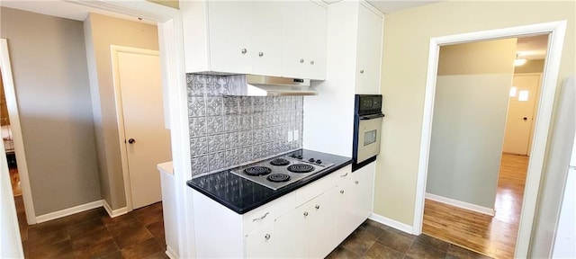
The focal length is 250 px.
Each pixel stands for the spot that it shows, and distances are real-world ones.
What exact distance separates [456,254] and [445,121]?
1.74m

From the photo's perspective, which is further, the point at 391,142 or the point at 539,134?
the point at 391,142

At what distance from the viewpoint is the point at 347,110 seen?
7.85 ft

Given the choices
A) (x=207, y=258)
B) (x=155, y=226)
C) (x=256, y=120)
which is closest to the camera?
(x=207, y=258)

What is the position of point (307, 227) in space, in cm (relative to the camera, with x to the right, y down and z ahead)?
(15, 77, 195)

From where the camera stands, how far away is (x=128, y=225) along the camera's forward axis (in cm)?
282

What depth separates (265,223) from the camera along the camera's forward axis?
161 centimetres

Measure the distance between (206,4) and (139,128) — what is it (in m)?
2.21

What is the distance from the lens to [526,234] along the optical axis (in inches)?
80.0

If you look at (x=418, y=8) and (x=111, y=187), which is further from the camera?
(x=111, y=187)

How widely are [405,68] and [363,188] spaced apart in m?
1.33

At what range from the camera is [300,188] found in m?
1.81

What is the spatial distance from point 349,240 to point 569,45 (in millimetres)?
2370

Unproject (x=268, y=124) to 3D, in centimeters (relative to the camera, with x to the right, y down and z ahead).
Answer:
(-19, -5, 247)

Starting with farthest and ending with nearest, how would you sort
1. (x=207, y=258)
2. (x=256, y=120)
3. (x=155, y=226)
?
(x=155, y=226) > (x=256, y=120) > (x=207, y=258)

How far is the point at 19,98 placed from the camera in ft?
8.60

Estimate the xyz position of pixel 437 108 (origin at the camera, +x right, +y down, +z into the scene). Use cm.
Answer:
(206, -29, 341)

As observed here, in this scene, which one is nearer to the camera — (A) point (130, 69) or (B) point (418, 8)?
(B) point (418, 8)

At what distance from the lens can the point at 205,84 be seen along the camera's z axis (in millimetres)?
1940

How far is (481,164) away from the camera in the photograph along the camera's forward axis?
316 centimetres

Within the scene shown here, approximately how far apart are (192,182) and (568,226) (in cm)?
242

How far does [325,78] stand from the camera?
250 centimetres

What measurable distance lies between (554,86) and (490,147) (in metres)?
1.47
